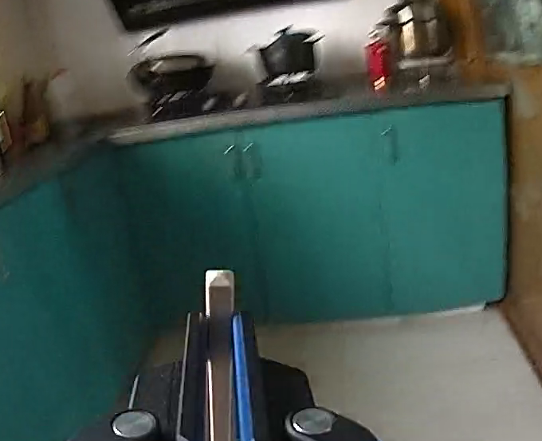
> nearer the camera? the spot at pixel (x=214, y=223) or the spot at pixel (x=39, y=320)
spot at pixel (x=39, y=320)
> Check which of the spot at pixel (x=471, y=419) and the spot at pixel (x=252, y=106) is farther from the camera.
spot at pixel (x=252, y=106)
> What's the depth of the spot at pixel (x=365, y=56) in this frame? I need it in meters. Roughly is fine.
1.9
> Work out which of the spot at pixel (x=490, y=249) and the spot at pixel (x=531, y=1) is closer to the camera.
spot at pixel (x=531, y=1)
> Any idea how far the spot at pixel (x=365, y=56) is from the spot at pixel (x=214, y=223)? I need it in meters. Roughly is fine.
0.9
